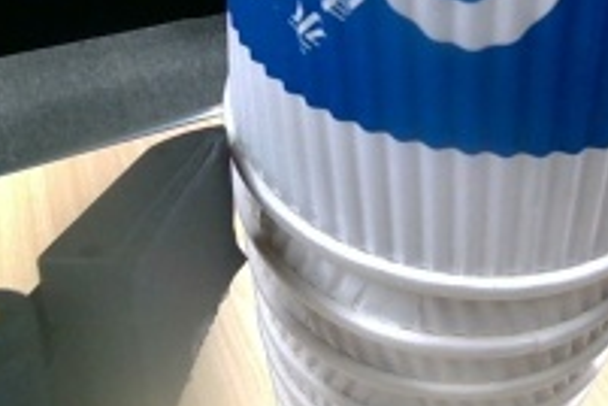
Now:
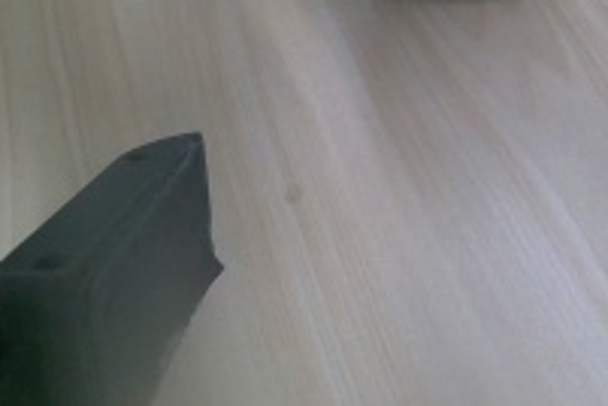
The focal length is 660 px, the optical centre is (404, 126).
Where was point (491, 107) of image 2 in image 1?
out of view
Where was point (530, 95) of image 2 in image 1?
out of view
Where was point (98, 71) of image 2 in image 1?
out of view
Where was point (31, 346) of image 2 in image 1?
on the gripper
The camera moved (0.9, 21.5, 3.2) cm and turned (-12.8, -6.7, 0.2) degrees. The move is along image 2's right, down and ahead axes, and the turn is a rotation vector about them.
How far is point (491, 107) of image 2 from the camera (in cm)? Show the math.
Match in image 1: out of view, so can't triangulate
Depth ≈ 23.9 cm
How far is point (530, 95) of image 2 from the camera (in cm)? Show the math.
Match in image 1: out of view, so can't triangulate
Depth ≈ 24.1 cm
